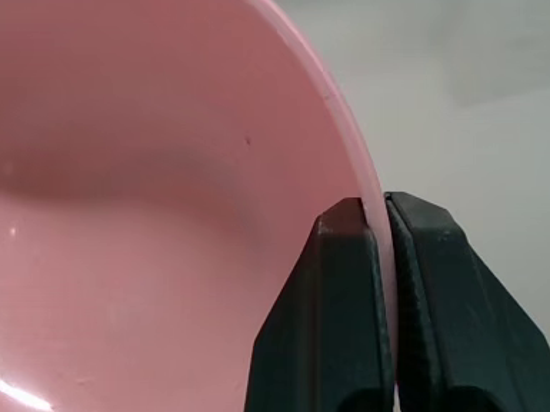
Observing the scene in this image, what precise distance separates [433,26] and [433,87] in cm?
2.4

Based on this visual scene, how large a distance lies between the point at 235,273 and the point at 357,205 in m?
0.054

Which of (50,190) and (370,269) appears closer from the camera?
(370,269)

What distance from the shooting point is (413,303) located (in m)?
0.069

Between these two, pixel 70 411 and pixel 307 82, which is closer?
pixel 307 82

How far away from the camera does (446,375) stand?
0.198 feet

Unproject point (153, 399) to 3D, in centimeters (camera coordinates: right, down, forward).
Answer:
(-2.8, 4.5, 13.6)

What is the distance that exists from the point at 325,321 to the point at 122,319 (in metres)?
0.086

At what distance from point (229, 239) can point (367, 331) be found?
0.224ft

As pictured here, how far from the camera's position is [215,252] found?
13.1cm

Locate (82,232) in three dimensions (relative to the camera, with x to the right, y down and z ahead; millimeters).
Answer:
(-47, 6, 144)

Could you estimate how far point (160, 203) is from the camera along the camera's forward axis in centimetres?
13.6

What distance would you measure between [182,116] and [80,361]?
0.066m

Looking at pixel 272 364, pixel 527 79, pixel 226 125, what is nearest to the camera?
pixel 272 364

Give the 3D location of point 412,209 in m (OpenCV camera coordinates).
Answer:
(0.020, 0.000, 0.081)

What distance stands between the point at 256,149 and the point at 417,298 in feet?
0.177

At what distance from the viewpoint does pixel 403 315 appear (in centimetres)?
7.4

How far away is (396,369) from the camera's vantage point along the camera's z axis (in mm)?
76

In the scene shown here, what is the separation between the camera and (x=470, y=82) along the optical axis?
169mm

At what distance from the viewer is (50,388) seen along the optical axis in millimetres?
143

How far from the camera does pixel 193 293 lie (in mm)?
134

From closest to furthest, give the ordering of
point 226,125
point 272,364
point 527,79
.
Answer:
point 272,364 → point 226,125 → point 527,79

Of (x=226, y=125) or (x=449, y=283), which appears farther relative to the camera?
(x=226, y=125)
